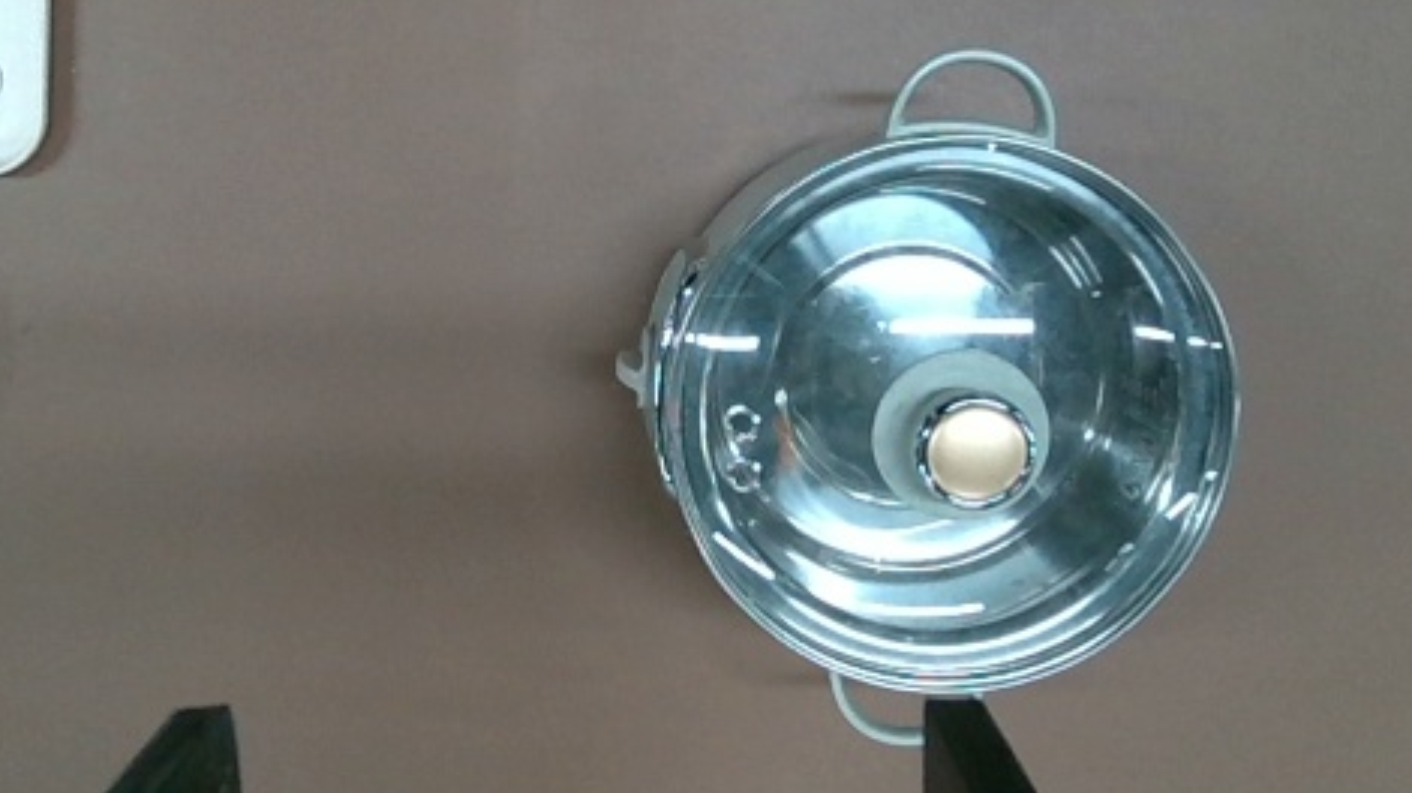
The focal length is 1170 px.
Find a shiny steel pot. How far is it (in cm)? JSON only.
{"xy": [929, 376], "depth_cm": 45.9}
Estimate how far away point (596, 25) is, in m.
0.608
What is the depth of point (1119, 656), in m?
0.636
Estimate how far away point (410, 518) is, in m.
0.641
